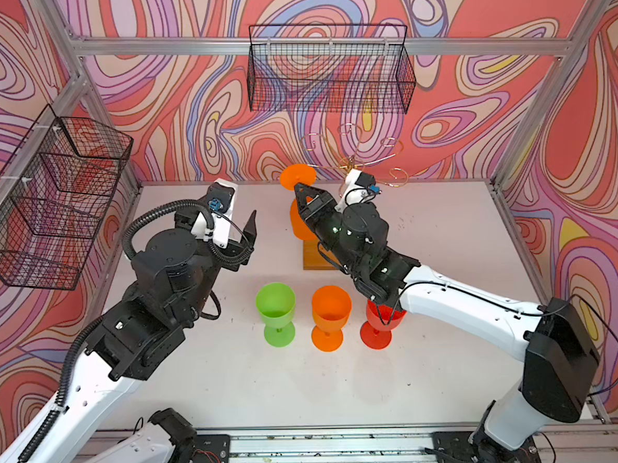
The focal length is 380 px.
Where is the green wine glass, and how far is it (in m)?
(277, 302), 0.838 m
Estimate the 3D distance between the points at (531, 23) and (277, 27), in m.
0.61
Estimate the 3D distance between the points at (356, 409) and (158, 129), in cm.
91.4
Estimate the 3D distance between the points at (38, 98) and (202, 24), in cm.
40.2
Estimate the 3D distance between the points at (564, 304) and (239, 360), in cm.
66.5
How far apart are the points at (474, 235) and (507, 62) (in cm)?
47.2
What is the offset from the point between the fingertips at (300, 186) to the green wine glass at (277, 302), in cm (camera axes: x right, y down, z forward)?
-5.0, 24.7, 9.0
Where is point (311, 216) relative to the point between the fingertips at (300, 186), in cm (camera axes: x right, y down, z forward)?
1.9, 5.9, -9.1
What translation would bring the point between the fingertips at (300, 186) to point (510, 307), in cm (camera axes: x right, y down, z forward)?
26.8, 17.7, -26.0
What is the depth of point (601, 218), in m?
0.85
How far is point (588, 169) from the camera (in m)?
0.89
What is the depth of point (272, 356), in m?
0.88
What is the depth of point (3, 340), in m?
0.72
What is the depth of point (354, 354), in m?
0.88
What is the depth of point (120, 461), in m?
0.55
